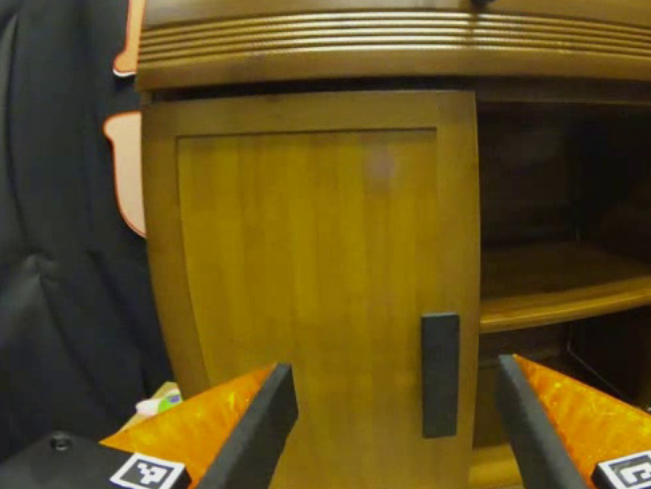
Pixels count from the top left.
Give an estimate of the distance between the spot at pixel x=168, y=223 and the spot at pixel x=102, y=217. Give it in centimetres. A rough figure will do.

Just about 68 cm.

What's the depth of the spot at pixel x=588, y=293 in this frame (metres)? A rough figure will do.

Around 0.37 m.

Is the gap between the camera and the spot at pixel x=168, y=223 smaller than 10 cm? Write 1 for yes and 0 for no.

0

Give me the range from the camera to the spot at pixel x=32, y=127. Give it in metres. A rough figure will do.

0.81 m or so.

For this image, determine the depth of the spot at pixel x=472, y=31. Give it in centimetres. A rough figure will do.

27 cm, roughly.

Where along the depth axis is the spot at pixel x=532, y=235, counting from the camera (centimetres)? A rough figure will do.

It's 65 cm away.

